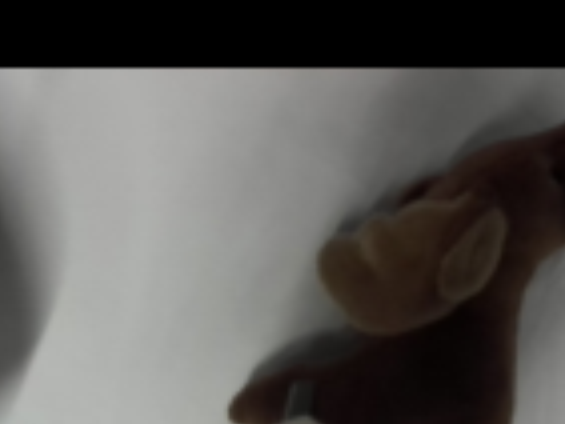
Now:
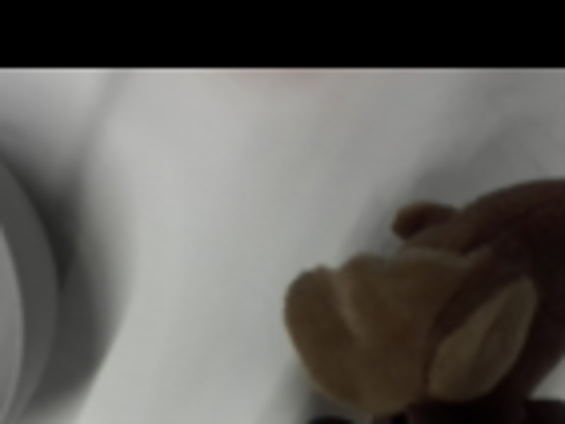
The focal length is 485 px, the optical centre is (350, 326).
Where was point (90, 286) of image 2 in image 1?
[16, 263]
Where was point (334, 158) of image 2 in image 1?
[277, 121]
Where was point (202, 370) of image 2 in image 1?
[145, 352]
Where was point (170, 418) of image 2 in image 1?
[114, 401]
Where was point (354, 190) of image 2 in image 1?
[301, 157]
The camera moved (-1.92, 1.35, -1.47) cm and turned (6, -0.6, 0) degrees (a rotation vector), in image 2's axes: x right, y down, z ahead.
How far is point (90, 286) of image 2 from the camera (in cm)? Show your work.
Same point in image 1: (16, 263)
Lens distortion: small
Corrected for the turn = (16, 263) rotated by (-6, 0.6, 0) degrees = (26, 314)
Parallax in x = 26 - 90 = -64 px
Pixels from centre = 26 - 350 = -324 px
Depth = (focal length * move right - pixels from centre * move ahead) / parallax = (485 * (-1.92) - (-324) * (-1.47)) / (-64) = (-931.2 - 476.28) / (-64) = -1407.48 / (-64) = 22.0 cm
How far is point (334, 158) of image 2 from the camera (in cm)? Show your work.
Same point in image 1: (277, 121)
Lens distortion: small
Corrected for the turn = (277, 121) rotated by (-6, 0.6, 0) degrees = (285, 179)
Parallax in x = 285 - 334 = -49 px
Pixels from centre = 285 - 350 = -65 px
Depth = (focal length * move right - pixels from centre * move ahead) / parallax = (485 * (-1.92) - (-65) * (-1.47)) / (-49) = (-931.2 - 95.55) / (-49) = -1026.75 / (-49) = 21.0 cm
